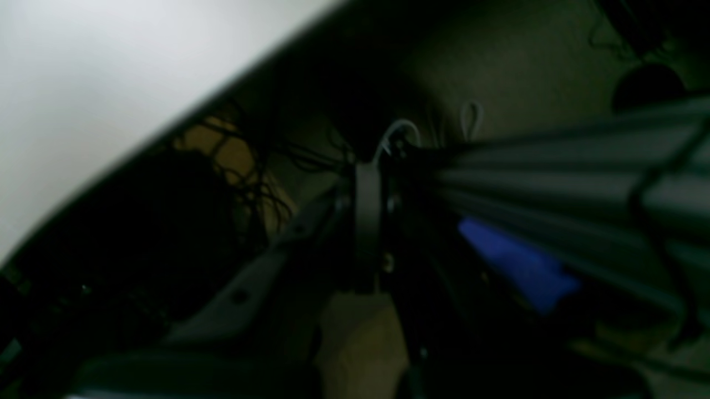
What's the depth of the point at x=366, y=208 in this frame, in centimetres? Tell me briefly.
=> It's roughly 9.6 cm from the lens.
